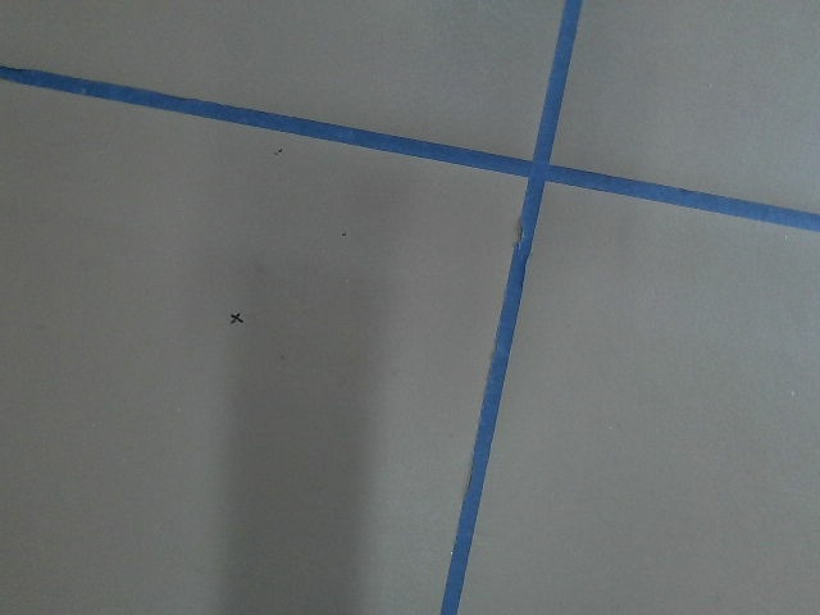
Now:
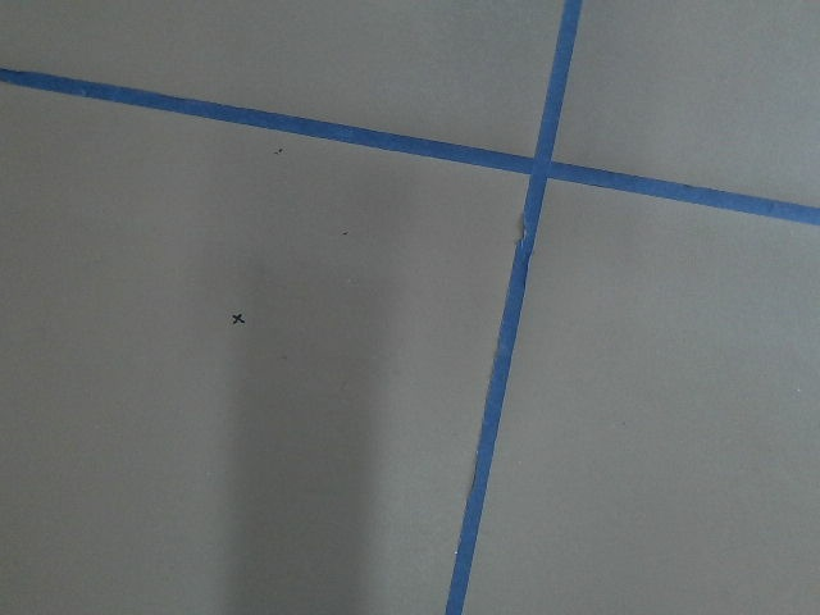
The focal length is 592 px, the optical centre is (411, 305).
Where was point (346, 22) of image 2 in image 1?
[347, 24]
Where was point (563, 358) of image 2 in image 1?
[559, 359]
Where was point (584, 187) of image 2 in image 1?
[582, 190]
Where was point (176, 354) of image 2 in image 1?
[174, 353]
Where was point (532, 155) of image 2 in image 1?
[530, 158]
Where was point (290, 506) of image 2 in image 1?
[286, 506]
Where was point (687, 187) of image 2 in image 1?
[683, 191]
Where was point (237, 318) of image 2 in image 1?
[235, 317]
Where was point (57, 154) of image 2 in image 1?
[56, 152]
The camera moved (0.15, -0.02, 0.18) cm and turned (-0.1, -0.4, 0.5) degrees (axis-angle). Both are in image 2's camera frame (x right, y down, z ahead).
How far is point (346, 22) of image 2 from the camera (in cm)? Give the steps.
Match in image 1: (347, 24)
Lens distortion: small
Corrected for the turn = (347, 24) rotated by (0.1, 0.4, -0.5) degrees = (349, 23)
Parallax in x = 349 - 346 = 3 px, too small to triangulate
Depth by eye ≈ 36.0 cm
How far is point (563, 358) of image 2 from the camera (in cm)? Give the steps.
Match in image 1: (559, 359)
Lens distortion: small
Corrected for the turn = (559, 359) rotated by (0.1, 0.4, -0.5) degrees = (564, 357)
Parallax in x = 564 - 563 = 1 px, too small to triangulate
Depth by eye ≈ 36.2 cm
